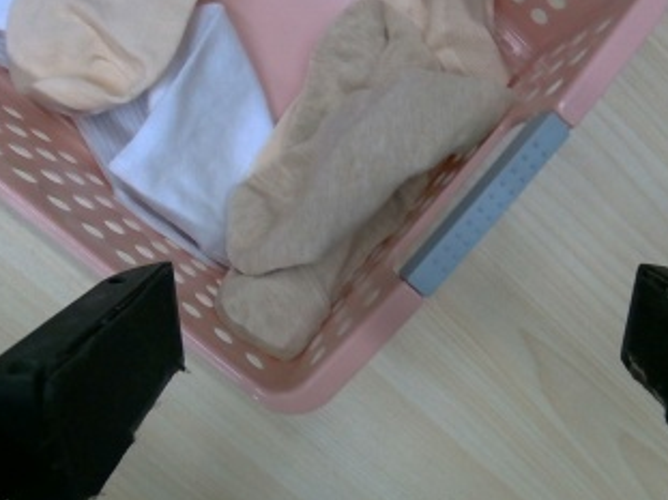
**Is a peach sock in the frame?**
Yes.

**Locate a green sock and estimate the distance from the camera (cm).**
I can't tell, because I don't see any green sock.

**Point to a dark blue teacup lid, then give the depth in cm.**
I can't answer that: there isn't a dark blue teacup lid in the photo.

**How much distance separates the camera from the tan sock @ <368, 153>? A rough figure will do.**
Maybe 19 centimetres.

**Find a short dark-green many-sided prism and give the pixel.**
There isn't a short dark-green many-sided prism in this view.

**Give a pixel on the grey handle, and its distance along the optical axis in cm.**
<486, 207>, 16 centimetres

